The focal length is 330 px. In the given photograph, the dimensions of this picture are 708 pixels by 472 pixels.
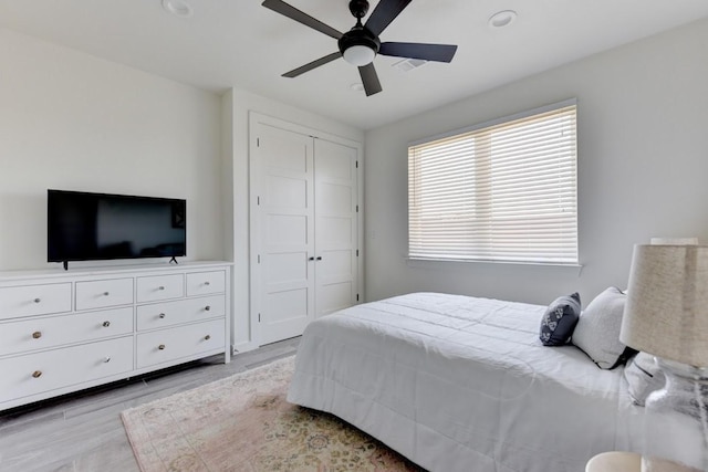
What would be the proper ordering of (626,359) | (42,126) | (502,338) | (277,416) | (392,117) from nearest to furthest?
(626,359)
(502,338)
(277,416)
(42,126)
(392,117)

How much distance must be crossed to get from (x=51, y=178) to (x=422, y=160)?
3.59 m

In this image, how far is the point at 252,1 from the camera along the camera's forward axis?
6.96 feet

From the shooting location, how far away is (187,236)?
130 inches

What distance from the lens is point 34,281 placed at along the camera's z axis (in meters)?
2.16

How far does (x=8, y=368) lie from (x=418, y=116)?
14.2ft

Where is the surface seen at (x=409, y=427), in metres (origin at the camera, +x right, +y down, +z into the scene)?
(0.28, 0.95, 1.61)

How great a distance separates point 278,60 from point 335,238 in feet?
7.23

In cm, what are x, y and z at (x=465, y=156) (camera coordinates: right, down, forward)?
(124, -89, 362)

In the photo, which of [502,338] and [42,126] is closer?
[502,338]

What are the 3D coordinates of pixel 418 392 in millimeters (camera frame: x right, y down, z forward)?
(317, 770, 1594)

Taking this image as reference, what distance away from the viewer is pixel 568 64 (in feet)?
9.59

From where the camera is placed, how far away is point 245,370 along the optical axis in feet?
9.50

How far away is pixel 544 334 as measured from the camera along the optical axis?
160cm

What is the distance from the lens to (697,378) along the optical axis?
2.53 ft

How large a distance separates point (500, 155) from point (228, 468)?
3.39m

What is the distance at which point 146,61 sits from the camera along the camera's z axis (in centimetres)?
287

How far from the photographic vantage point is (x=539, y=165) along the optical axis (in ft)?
10.1

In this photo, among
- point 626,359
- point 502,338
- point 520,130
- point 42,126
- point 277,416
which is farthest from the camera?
point 520,130

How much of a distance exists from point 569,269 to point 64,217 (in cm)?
415

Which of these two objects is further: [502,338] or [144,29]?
[144,29]

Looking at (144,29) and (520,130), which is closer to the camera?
(144,29)

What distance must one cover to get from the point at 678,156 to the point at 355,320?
2.68 m
